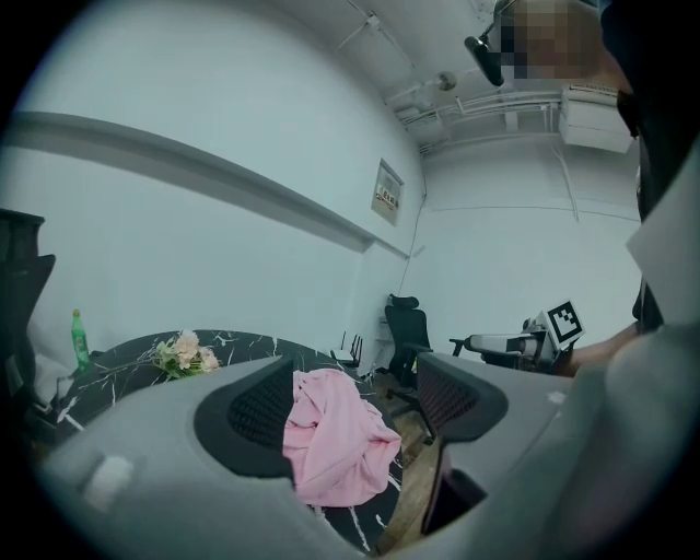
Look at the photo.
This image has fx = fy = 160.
Please report the distance between the lens and the point at (335,221). [m] Format: JSON Answer: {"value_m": 1.23}
Work out how far the point at (400,208) is from the camera's viewpoint. [m] Format: JSON Answer: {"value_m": 1.66}
How much distance separates the camera from the point at (326,233), in m? Format: JSON Answer: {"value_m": 1.23}
How far does the point at (422,142) lie from the point of view of this shot, in m? Format: JSON Answer: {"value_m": 1.80}
Any idea how far the point at (400,208) is from the point at (326,233), in m? Format: JSON Answer: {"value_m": 0.93}
the point at (443,384) further from lens than the point at (304,251)
Format: JSON Answer: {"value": false}
How far is the point at (304,251) from the point at (292,170), in m? Format: JSON Answer: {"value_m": 0.52}
